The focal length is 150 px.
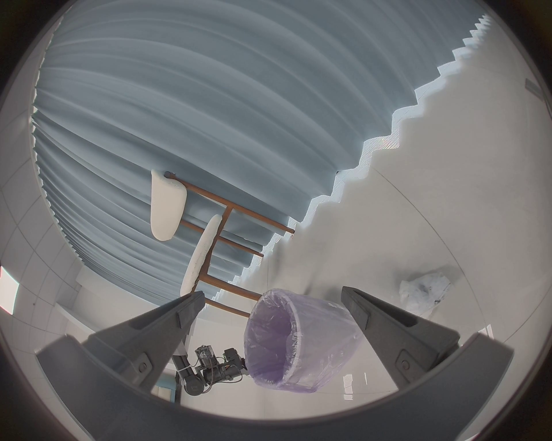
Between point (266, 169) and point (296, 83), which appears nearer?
point (296, 83)

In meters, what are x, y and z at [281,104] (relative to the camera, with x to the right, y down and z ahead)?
(0.022, -0.396, 0.427)

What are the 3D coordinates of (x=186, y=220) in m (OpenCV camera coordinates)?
(-0.544, -0.003, 0.832)

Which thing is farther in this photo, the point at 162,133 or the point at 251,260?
the point at 251,260

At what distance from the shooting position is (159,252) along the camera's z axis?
104.7 cm

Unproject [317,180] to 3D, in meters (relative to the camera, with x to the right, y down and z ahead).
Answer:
(0.184, -0.175, 0.623)

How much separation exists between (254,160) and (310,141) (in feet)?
0.848

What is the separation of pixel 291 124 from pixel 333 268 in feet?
1.861

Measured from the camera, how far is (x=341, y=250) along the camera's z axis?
0.518 meters

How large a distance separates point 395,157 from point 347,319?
1.892 ft

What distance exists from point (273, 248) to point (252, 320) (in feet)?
2.056

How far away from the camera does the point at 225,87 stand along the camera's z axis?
1.370 ft

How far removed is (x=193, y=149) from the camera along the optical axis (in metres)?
0.550

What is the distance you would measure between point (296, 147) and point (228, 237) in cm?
68.6

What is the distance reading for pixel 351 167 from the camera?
1.941 ft

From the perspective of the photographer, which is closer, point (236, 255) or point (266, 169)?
point (266, 169)

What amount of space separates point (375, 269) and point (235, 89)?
0.754 metres

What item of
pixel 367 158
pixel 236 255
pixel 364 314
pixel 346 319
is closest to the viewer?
pixel 364 314

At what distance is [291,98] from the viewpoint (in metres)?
0.412

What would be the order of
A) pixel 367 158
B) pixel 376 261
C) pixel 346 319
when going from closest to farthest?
pixel 346 319, pixel 376 261, pixel 367 158

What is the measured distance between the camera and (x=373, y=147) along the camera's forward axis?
0.558 metres

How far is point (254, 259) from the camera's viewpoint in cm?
110.7

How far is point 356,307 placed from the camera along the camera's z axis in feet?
0.244
